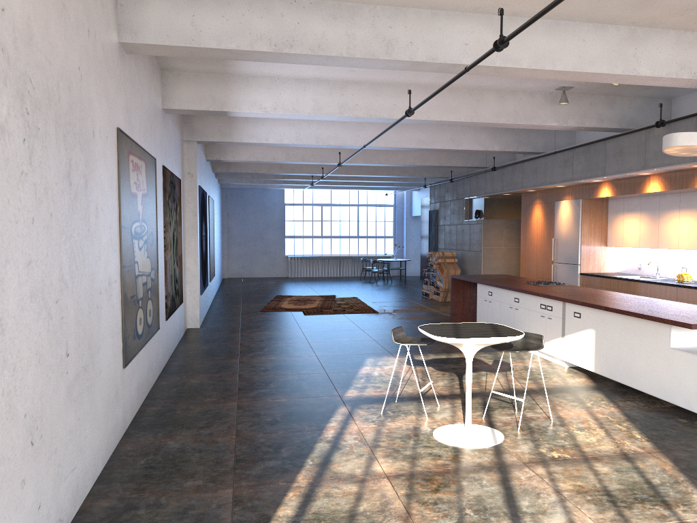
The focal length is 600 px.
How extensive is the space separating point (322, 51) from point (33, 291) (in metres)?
3.62

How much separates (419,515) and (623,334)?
3.94 m

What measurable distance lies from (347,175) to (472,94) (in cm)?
875

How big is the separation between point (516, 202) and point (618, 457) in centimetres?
1104

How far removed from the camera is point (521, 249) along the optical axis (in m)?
13.9

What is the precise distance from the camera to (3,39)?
109 inches

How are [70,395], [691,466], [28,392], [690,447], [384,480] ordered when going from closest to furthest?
[28,392]
[70,395]
[384,480]
[691,466]
[690,447]

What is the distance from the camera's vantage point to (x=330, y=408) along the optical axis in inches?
243

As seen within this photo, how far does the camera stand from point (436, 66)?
6078 millimetres

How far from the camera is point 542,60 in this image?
6.17m

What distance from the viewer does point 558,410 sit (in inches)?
240

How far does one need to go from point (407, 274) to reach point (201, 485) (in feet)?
69.4

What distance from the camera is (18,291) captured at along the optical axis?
2.91 metres

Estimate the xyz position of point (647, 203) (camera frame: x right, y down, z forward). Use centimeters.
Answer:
(470, -122, 1037)

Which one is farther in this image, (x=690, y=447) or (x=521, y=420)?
(x=521, y=420)

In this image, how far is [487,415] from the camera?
593cm

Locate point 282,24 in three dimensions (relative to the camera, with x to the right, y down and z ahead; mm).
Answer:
(-858, -2323, 5607)

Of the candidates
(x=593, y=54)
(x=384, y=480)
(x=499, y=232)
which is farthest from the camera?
(x=499, y=232)

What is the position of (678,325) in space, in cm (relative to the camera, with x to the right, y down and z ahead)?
(289, 48, 571)

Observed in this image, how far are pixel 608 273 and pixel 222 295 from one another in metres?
10.5

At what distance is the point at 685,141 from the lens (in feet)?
19.4

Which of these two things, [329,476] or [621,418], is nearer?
[329,476]

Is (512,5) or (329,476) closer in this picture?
(329,476)
